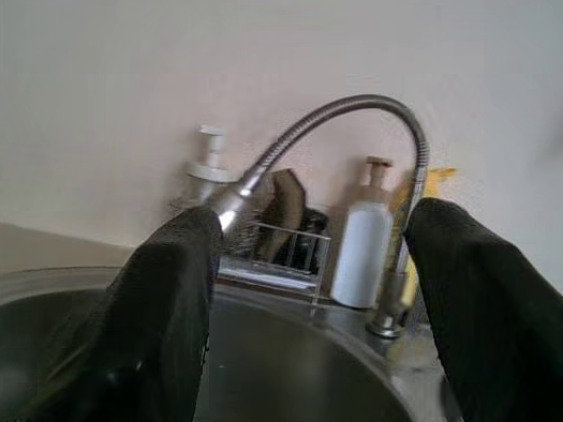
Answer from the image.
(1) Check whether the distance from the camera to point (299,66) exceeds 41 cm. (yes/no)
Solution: yes
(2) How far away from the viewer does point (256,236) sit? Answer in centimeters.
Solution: around 51.8 cm
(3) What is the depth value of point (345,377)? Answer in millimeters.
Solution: around 429 mm
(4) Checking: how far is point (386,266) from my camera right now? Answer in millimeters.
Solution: around 507 mm
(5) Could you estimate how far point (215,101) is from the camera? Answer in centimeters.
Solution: around 55.7 cm
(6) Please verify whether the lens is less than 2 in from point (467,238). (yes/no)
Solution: no
